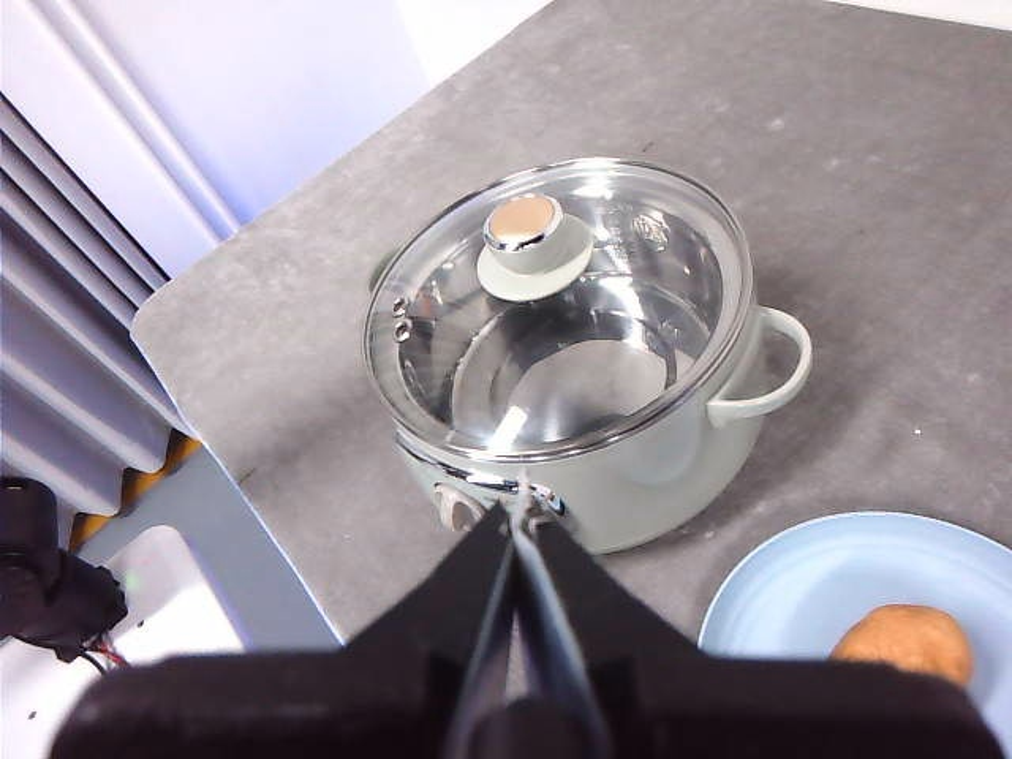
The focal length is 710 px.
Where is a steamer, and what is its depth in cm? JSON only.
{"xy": [696, 435], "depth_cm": 38.0}
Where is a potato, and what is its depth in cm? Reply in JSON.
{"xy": [905, 641], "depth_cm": 33.5}
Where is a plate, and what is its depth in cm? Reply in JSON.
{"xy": [791, 607], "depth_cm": 40.3}
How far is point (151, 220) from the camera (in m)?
1.323
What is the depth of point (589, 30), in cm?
87.7
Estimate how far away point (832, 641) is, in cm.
38.9
